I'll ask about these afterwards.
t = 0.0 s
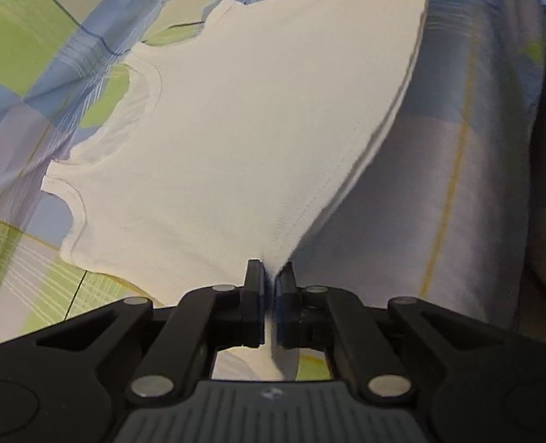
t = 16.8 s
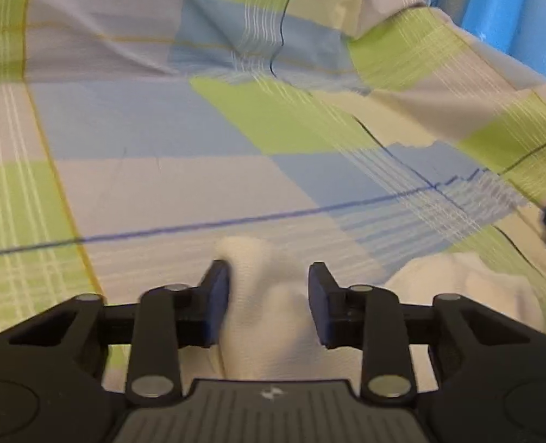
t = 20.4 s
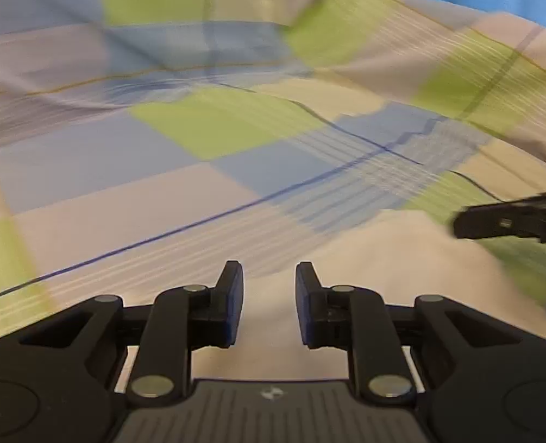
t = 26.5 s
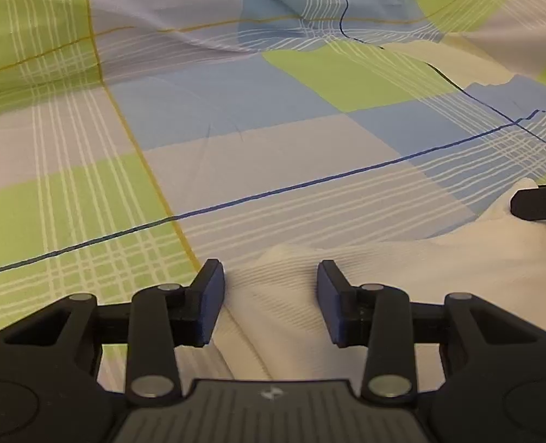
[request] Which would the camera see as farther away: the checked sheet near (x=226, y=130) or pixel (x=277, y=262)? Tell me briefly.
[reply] Farther: the checked sheet near (x=226, y=130)
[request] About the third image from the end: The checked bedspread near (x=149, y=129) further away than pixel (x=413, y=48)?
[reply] No
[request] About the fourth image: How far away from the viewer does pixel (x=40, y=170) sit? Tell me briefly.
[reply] Depth: 0.24 metres.
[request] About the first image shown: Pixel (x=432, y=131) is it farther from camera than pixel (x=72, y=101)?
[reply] No
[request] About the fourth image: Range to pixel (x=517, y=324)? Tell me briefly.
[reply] I'd estimate 0.08 metres.
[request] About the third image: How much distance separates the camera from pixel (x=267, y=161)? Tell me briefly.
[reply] 0.36 metres or so.
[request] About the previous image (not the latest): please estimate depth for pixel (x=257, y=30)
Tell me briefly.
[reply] Close to 0.57 metres.
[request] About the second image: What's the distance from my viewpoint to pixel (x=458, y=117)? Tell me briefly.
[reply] It's roughly 0.53 metres from the lens.
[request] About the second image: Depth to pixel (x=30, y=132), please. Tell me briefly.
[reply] Estimated at 0.24 metres.
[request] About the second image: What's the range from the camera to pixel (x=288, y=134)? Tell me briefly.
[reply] Around 0.38 metres.
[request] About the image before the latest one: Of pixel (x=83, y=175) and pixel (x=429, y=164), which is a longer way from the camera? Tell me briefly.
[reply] My answer is pixel (x=429, y=164).
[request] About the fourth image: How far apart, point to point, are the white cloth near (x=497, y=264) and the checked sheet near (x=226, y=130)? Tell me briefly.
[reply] Just about 0.21 metres.
